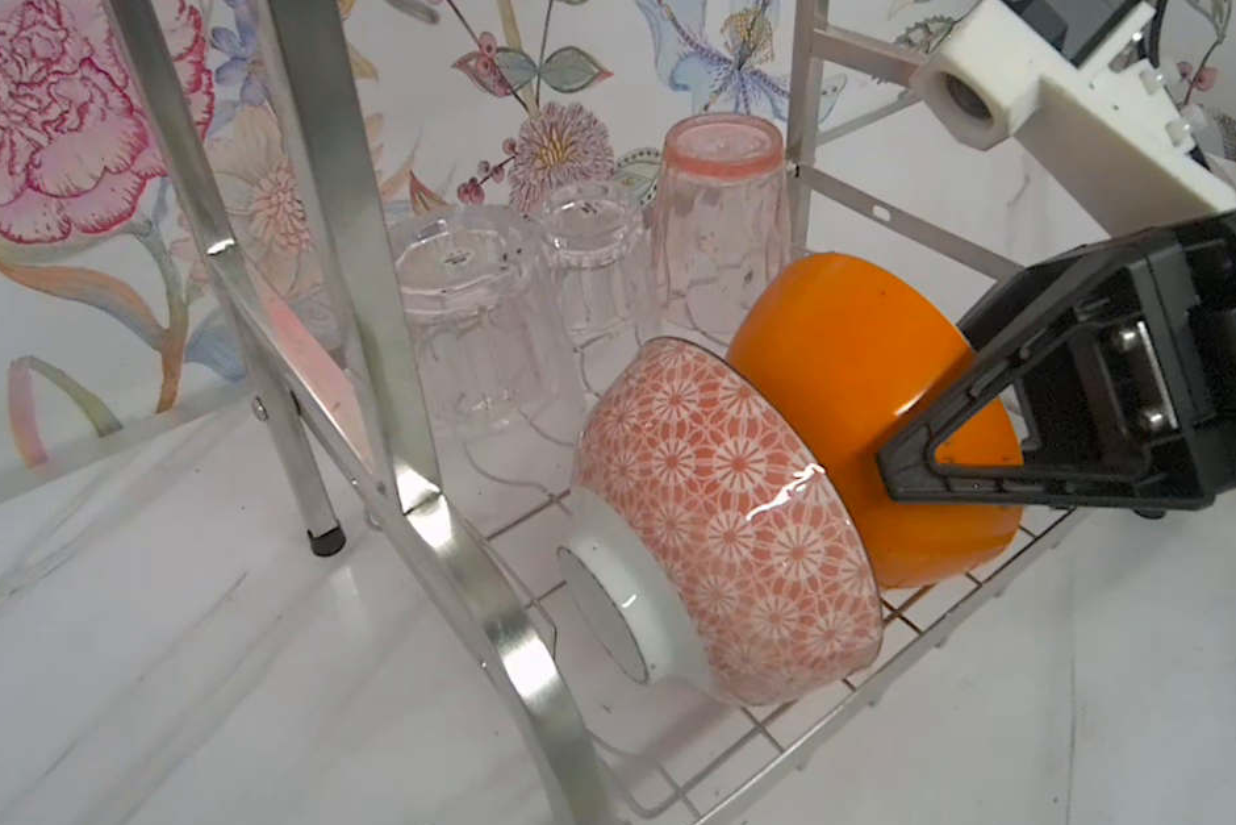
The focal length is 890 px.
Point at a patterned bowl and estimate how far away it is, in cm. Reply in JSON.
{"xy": [714, 559], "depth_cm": 23.5}
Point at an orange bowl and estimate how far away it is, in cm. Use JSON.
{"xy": [846, 345], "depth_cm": 26.8}
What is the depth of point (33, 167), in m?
0.44
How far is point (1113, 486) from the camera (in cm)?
23.5
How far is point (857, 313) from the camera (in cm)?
27.0
